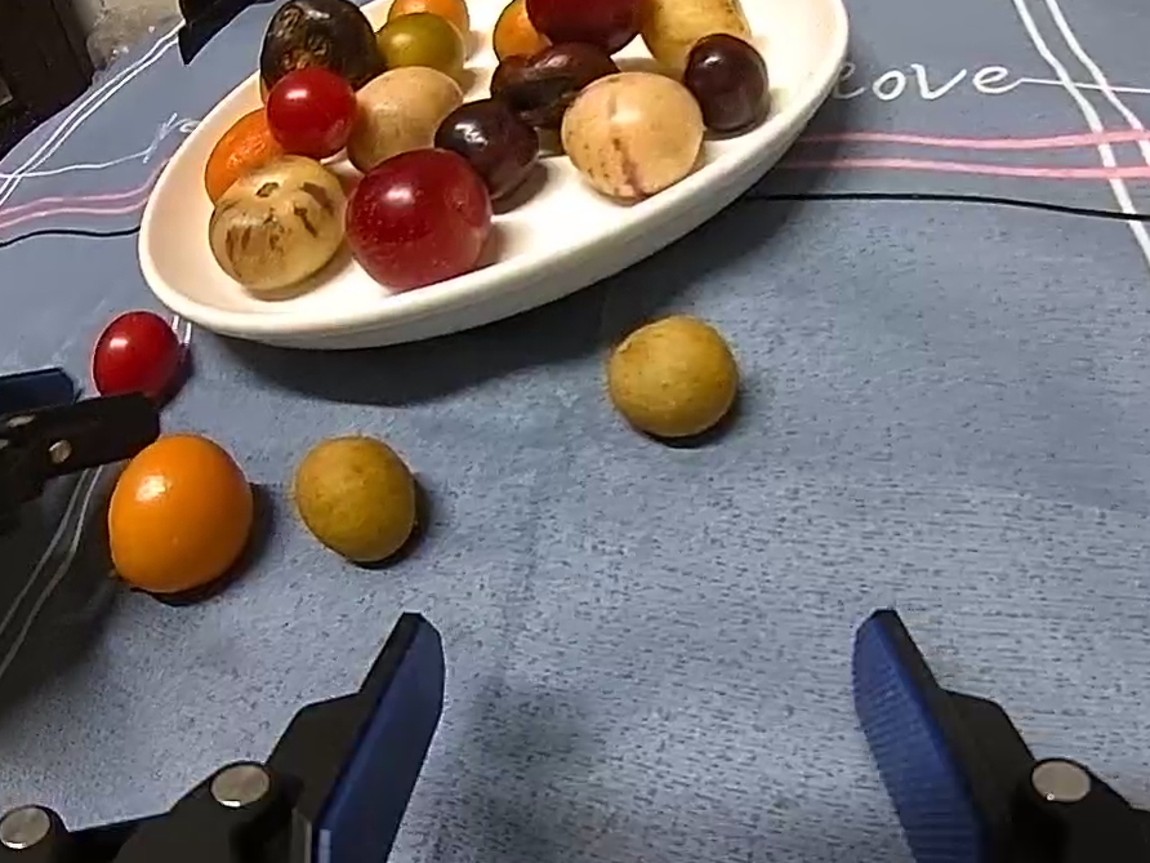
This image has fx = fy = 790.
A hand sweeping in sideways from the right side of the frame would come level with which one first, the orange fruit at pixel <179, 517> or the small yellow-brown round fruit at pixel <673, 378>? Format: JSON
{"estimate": "the small yellow-brown round fruit"}
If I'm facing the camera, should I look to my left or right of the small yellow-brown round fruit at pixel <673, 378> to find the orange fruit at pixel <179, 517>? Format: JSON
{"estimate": "right"}
